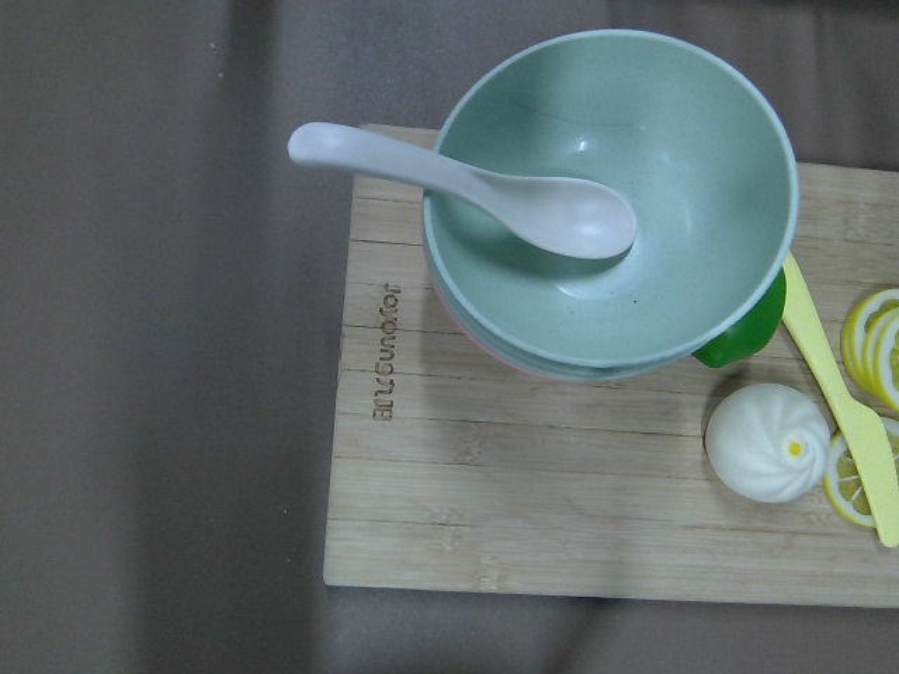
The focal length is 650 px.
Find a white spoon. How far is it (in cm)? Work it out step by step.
Pixel: (569, 216)
Edges: (289, 153), (635, 231)
Size in pixels = sqrt((635 - 289)^2 + (231 - 153)^2) = 355 px
Actual size ≈ 15.0 cm
Depth = focal length * actual size / size in pixels = 650 * 15.0 / 355 = 27.5 cm
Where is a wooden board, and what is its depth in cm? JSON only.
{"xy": [503, 480], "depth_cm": 33.8}
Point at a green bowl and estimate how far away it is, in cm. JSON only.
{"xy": [641, 113], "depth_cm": 27.7}
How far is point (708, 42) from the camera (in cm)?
37.5
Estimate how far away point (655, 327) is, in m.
0.263
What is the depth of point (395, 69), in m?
0.362
